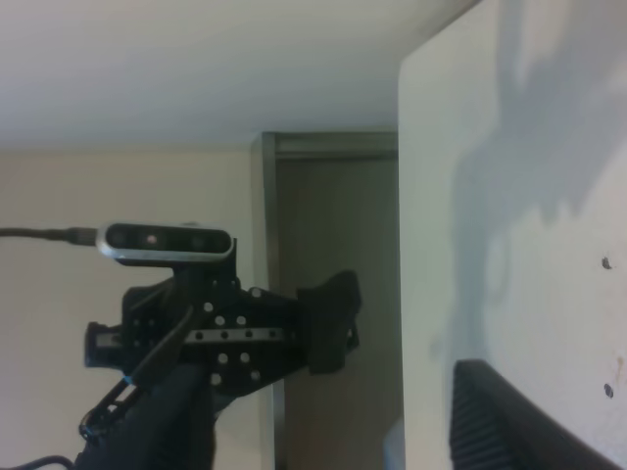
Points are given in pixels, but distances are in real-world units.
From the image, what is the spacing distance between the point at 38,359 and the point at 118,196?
0.941 ft

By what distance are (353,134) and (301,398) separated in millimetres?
465

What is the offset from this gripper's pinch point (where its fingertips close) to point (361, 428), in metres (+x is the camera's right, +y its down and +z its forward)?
(0.078, 0.308, 0.936)

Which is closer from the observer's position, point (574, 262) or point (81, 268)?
point (574, 262)

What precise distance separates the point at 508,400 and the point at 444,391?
541mm

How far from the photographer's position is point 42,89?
0.658 meters

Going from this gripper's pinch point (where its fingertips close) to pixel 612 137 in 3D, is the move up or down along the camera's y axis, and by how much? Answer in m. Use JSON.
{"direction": "up", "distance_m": 0.087}

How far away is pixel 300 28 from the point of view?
0.537 meters

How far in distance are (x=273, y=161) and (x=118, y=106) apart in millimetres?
307

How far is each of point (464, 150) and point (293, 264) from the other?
1.782ft

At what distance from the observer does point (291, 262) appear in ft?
3.414

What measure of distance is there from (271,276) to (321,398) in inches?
9.23

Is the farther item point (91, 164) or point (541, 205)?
point (91, 164)

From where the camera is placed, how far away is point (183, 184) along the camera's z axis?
102.3 cm

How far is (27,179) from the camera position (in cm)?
96.9

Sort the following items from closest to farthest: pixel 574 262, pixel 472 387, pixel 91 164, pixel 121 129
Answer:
pixel 472 387, pixel 574 262, pixel 121 129, pixel 91 164

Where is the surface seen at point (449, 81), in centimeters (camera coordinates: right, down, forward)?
(12.7, -14.8, 57.2)

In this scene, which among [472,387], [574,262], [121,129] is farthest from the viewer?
[121,129]

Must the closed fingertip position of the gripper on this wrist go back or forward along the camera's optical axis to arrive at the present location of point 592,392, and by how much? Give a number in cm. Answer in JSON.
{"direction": "forward", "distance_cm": 25.9}

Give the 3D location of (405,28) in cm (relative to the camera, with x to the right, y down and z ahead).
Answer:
(8.3, -19.3, 55.8)

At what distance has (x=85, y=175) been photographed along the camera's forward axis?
3.244ft

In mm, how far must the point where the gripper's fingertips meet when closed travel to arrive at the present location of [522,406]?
39

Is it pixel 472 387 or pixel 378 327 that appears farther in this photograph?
pixel 378 327

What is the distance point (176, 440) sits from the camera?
0.295 ft

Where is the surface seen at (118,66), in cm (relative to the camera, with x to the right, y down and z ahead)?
(-19.7, -17.0, 59.9)

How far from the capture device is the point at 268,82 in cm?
69.4

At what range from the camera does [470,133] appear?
20.89 inches
